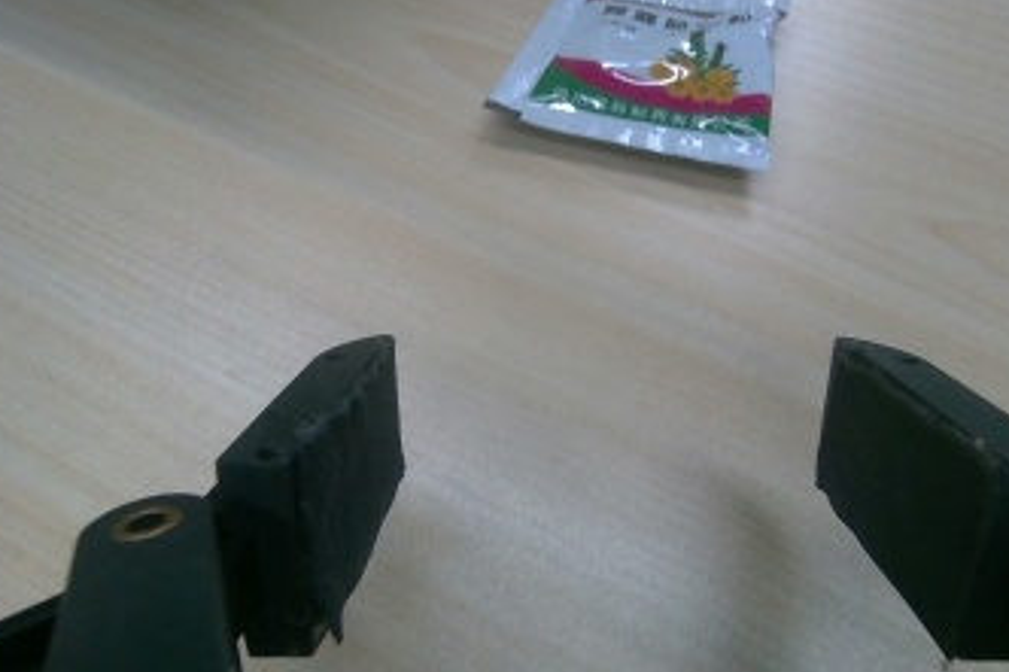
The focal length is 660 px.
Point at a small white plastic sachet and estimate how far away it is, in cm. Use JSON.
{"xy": [642, 71], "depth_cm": 17.0}
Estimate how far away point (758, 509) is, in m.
0.117
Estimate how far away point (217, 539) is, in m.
0.060
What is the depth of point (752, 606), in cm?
10.8
